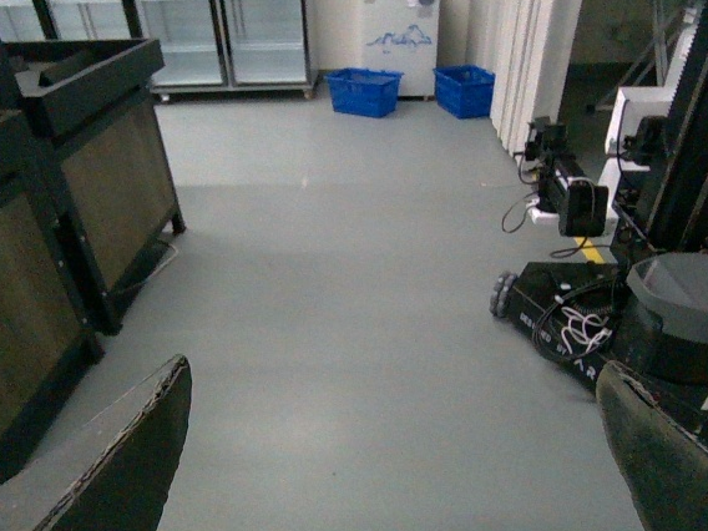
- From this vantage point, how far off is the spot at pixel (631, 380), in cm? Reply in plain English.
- From where the picture was taken, the spot at pixel (631, 380) is about 9.0 cm away.
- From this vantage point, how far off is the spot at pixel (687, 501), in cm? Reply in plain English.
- From where the picture was taken, the spot at pixel (687, 501) is about 7.7 cm away.
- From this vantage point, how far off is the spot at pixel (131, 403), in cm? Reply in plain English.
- From where the picture was taken, the spot at pixel (131, 403) is about 8.2 cm away.
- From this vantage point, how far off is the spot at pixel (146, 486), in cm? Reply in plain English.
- From where the picture was taken, the spot at pixel (146, 486) is about 8.2 cm away.
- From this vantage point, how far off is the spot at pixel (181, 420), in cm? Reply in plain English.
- From where the picture was taken, the spot at pixel (181, 420) is about 9.4 cm away.
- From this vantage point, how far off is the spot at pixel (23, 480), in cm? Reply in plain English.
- From where the picture was taken, the spot at pixel (23, 480) is about 6.6 cm away.
